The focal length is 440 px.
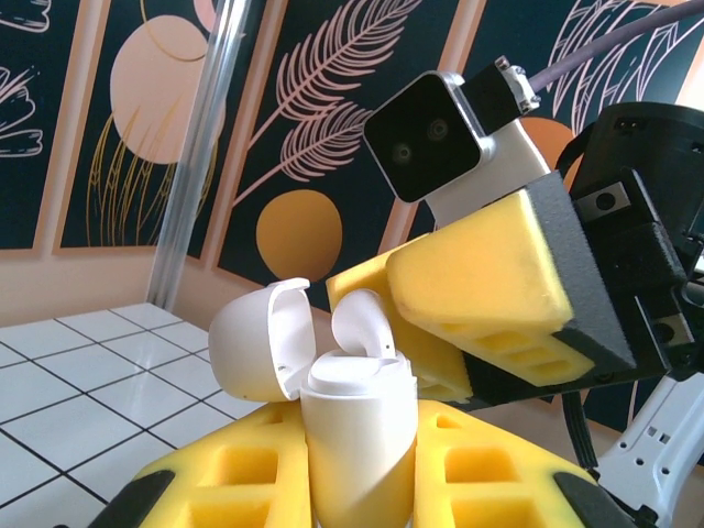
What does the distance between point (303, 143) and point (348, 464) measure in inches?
30.91

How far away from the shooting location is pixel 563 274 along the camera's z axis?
9.6 centimetres

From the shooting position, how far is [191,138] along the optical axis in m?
0.848

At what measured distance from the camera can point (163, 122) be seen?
77.9 centimetres

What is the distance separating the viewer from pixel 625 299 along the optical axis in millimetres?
136

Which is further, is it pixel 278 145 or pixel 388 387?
pixel 278 145

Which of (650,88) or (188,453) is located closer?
(188,453)

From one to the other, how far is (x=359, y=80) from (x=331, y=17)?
0.128 m

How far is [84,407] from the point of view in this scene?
0.506 meters

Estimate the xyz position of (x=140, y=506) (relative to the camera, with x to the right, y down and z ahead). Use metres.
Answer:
(-0.027, 0.031, 0.056)

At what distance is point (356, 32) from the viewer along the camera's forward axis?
75.9 centimetres

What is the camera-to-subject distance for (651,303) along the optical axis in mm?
138

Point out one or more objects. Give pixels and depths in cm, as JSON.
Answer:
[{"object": "white charging case", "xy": [354, 440], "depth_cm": 6.9}, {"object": "white earbud", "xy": [363, 322], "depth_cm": 9.2}]

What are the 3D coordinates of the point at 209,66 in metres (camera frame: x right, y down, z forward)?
(-0.269, -0.383, 0.828)

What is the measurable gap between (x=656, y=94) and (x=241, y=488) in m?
0.783

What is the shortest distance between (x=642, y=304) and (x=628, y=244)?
20 mm

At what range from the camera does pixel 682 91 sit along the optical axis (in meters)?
0.617

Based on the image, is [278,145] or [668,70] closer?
[668,70]
